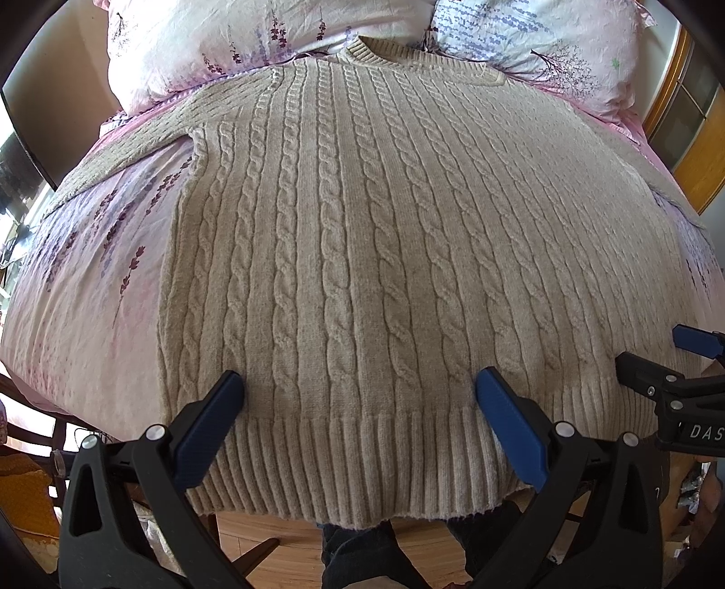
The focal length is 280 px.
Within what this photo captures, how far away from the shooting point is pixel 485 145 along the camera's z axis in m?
0.182

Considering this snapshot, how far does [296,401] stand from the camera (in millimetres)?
103

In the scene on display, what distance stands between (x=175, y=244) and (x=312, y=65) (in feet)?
0.952

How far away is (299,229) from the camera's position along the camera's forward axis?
0.139m

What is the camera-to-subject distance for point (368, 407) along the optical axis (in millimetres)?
102

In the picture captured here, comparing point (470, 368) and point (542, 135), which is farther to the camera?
point (542, 135)

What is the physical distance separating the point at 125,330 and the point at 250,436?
4.32 inches

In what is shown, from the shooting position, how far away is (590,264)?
0.134 m

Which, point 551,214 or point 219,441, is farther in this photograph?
point 551,214

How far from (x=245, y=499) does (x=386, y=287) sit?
4.47 inches

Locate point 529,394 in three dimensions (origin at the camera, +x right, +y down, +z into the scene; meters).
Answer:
(0.075, 0.044, 0.102)

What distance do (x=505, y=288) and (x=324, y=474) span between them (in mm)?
118

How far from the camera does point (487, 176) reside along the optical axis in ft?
0.537

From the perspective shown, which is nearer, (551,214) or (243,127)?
(551,214)

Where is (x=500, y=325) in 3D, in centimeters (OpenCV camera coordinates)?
(6.5, 1.4, 11.7)

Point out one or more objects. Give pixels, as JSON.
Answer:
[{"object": "pillows", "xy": [217, 41]}, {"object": "bed", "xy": [86, 281]}]

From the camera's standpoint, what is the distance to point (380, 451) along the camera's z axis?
0.310 feet

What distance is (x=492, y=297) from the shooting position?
12.4 cm
